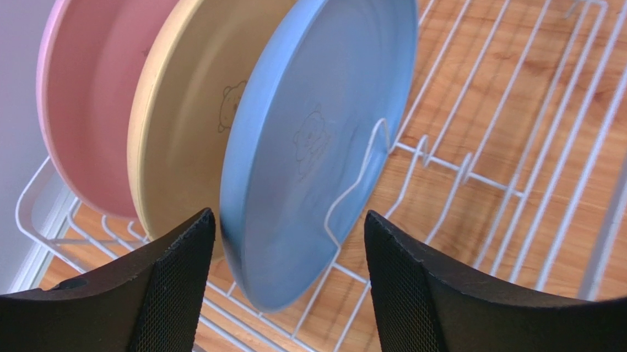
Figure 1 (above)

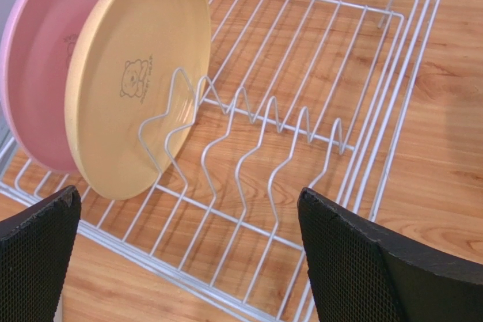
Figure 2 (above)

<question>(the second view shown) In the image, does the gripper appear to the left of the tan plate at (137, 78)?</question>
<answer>no</answer>
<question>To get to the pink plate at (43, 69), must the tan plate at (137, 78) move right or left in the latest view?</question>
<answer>left</answer>
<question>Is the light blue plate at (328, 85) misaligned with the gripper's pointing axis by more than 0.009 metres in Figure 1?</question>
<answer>yes</answer>
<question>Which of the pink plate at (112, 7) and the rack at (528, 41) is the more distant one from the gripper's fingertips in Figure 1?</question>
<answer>the rack</answer>
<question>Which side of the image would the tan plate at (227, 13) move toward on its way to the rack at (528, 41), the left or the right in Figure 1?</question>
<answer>right</answer>
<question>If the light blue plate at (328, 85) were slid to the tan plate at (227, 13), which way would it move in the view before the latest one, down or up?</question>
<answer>up</answer>
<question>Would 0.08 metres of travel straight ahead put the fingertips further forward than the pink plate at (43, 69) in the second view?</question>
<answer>no</answer>
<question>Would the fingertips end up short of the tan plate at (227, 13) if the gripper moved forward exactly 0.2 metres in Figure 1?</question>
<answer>no</answer>
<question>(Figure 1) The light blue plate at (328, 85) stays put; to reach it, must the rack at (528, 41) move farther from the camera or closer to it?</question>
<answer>closer</answer>
